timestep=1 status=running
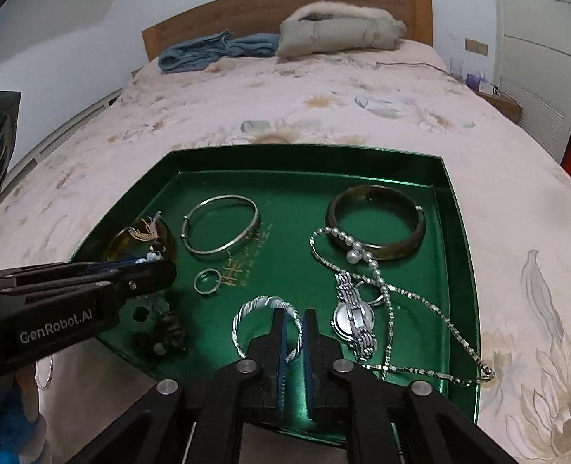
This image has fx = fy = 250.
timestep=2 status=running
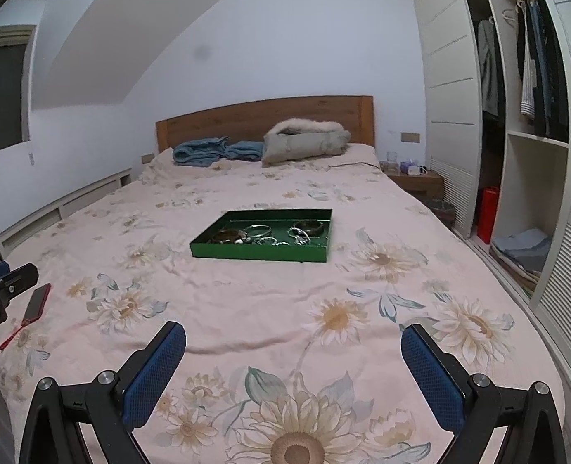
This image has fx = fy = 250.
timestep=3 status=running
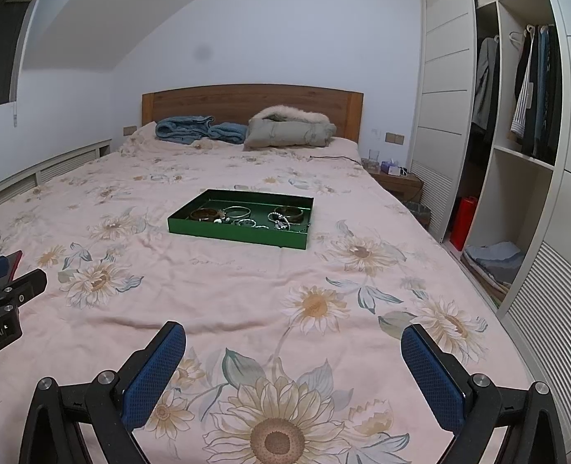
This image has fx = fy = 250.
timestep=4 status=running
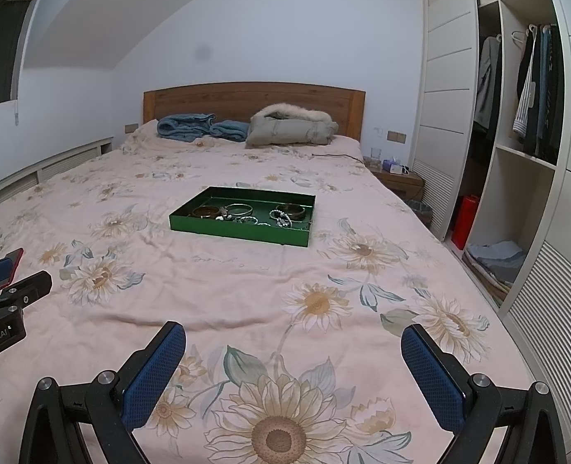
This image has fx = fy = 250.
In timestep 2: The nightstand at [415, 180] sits 158.9 cm from the camera.
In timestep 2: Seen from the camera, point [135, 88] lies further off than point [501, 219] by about 83.1 cm.
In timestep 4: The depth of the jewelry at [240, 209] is 63.8 cm.
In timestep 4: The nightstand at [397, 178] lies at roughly 165.5 cm from the camera.
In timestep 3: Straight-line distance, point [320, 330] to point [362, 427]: 13.4 cm.
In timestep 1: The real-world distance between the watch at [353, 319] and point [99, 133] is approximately 102.7 cm.
